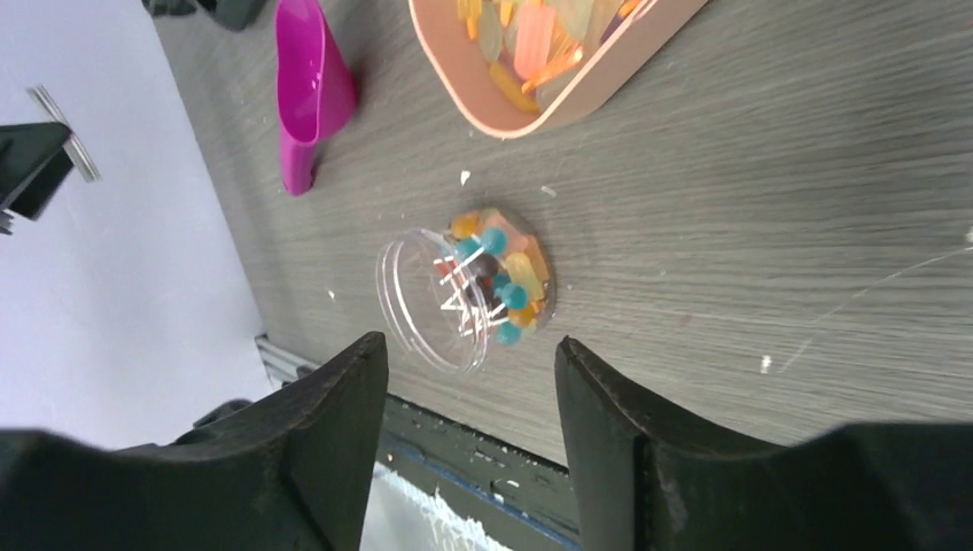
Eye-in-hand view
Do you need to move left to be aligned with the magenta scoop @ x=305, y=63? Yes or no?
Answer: yes
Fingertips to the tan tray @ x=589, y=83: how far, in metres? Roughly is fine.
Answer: approx. 0.10 metres
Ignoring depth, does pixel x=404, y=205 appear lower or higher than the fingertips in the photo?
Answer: higher
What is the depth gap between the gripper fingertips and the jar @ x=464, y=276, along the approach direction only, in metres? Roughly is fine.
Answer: approx. 0.10 metres
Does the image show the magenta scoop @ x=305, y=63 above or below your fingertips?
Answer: above
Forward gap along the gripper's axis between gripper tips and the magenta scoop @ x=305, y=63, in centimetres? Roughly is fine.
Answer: approx. 25 centimetres
